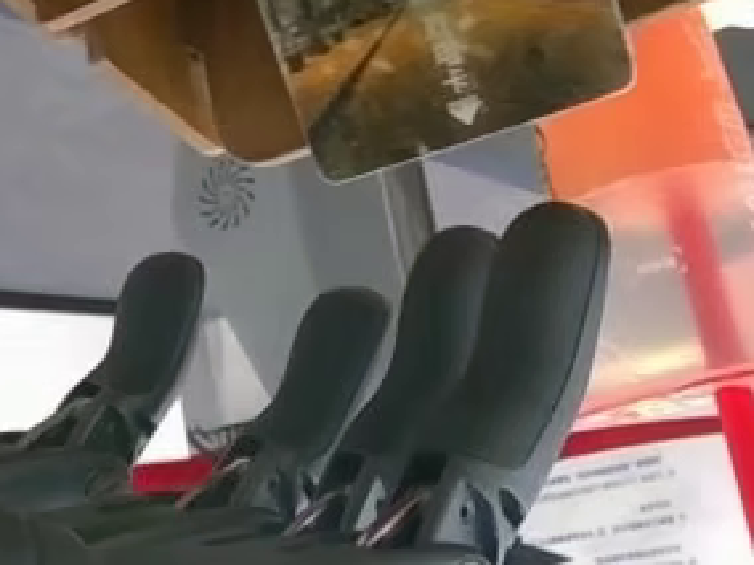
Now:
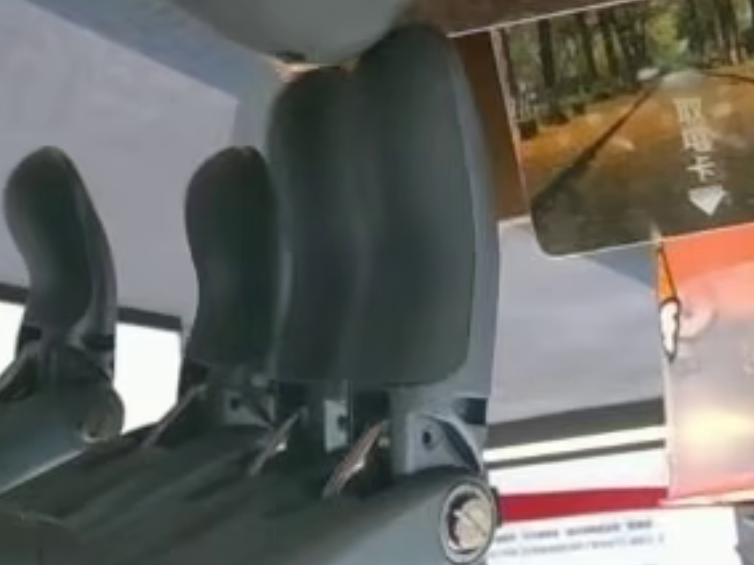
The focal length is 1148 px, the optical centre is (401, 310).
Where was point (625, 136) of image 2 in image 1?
[382, 58]
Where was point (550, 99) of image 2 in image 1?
[311, 30]
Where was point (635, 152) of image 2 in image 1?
[394, 72]
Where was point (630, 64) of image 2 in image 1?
out of view
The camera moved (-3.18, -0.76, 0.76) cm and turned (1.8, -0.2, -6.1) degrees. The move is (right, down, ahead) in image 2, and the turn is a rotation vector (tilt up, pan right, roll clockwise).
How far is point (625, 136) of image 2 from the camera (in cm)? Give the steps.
Match in image 1: (382, 58)
Lens distortion: small
Corrected for the turn = (382, 58) rotated by (-1.8, 0.2, 6.1) degrees = (411, 95)
Shift in x = 411 - 625 = -214 px
Pixels from centre = 411 - 401 = 10 px
Depth = (focal length · move right - pixels from centre · move ahead) / shift = (1148 · (-3.18) - 10 · 0.76) / (-214) = (-3650.64 - 7.6) / (-214) = -3658.24 / (-214) = 17.1 cm
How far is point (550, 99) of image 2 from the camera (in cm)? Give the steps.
Match in image 1: (311, 30)
Lens distortion: small
Corrected for the turn = (311, 30) rotated by (-1.8, 0.2, 6.1) degrees = (344, 60)
Shift in x = 344 - 550 = -206 px
Pixels from centre = 344 - 401 = -57 px
Depth = (focal length · move right - pixels from centre · move ahead) / shift = (1148 · (-3.18) - (-57) · 0.76) / (-206) = (-3650.64 - (-43.32)) / (-206) = -3607.32 / (-206) = 17.5 cm
